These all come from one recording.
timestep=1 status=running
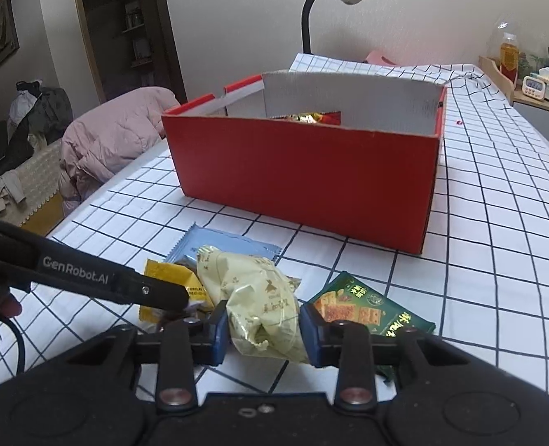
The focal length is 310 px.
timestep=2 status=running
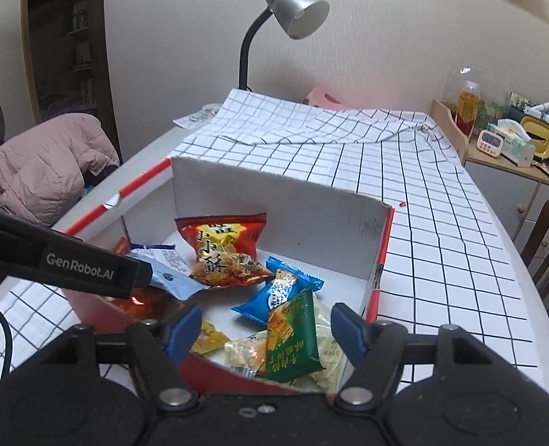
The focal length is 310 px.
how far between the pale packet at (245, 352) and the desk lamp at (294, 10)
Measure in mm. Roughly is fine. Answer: about 728 mm
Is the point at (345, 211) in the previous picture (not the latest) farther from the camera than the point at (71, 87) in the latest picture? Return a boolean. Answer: false
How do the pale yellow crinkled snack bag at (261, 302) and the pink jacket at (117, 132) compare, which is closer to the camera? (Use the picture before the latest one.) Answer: the pale yellow crinkled snack bag
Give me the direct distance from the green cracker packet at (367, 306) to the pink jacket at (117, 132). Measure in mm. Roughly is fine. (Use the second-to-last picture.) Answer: about 1053 mm
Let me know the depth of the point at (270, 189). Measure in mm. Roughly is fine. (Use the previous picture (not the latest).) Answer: about 289 mm
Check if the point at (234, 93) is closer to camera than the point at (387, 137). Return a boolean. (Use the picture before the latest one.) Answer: false
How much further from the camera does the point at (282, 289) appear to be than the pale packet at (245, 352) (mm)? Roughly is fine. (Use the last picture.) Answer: about 57 mm
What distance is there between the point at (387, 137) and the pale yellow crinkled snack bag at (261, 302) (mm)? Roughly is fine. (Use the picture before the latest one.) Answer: about 140 mm
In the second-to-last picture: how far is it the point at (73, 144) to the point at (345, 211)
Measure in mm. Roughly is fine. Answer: about 1093 mm
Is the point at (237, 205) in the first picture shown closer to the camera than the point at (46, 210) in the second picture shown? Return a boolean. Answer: true
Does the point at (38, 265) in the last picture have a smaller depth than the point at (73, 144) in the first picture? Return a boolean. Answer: true
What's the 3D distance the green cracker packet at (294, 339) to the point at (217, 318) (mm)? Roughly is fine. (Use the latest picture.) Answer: about 116 mm
